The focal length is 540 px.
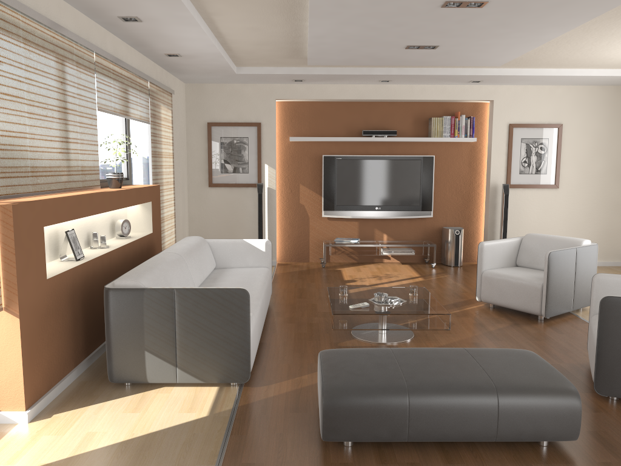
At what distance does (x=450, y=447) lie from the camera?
272 cm

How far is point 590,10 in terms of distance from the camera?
3.81m

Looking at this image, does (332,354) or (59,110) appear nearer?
(332,354)

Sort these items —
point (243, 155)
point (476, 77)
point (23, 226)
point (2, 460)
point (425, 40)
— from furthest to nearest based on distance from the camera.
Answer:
1. point (243, 155)
2. point (476, 77)
3. point (425, 40)
4. point (23, 226)
5. point (2, 460)

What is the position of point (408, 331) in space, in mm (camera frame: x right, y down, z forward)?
(834, 839, 4580)

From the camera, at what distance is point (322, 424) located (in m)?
2.63

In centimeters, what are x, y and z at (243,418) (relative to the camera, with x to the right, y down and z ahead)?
(-38, 104, 302)

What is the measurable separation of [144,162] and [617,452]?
17.7 ft

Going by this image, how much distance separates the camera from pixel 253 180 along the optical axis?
7484 millimetres

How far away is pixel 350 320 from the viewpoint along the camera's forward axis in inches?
170

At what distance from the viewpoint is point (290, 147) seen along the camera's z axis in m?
7.69

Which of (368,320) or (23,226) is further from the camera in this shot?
(368,320)

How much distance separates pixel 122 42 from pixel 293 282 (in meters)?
3.22

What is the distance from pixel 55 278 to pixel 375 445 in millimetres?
2139

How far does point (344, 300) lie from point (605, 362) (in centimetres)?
196

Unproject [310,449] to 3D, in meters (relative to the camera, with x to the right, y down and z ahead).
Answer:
(0.00, 1.08, 2.69)

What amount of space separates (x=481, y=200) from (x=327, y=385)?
5801 mm

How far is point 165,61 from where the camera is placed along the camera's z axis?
5.78 meters

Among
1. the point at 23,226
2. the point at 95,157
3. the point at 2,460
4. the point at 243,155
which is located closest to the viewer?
the point at 2,460

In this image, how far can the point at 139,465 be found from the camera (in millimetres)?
2541

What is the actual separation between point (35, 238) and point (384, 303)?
2.58 meters

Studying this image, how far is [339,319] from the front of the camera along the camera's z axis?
4333 mm

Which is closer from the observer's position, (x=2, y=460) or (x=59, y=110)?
(x=2, y=460)
